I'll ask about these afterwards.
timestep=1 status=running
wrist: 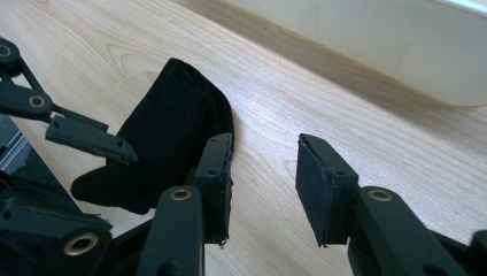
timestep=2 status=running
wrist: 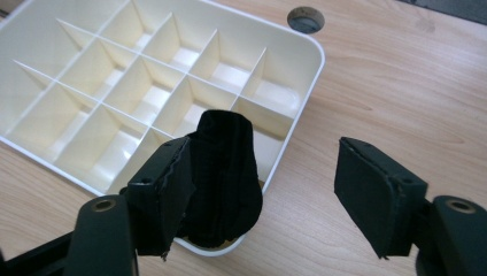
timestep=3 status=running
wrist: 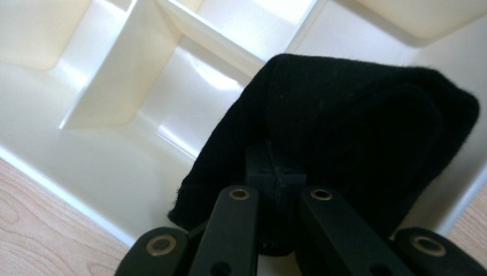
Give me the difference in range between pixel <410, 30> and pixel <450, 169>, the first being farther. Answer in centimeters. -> 5.6cm, approximately.
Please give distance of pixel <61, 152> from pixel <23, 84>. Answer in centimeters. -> 6.0cm
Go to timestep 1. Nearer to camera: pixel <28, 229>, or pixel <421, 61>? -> That would be pixel <28, 229>.
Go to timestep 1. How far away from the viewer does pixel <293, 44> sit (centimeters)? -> Close to 20.2cm.
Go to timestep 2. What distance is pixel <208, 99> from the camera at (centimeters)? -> Maybe 26.9cm.
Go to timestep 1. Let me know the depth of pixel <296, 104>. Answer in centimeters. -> About 18.6cm.
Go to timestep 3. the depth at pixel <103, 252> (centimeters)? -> Roughly 15.1cm from the viewpoint.
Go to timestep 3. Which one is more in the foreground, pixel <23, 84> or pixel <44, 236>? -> Pretty sure it's pixel <23, 84>.
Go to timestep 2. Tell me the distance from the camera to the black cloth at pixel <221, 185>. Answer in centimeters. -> It's roughly 17.7cm from the lens.
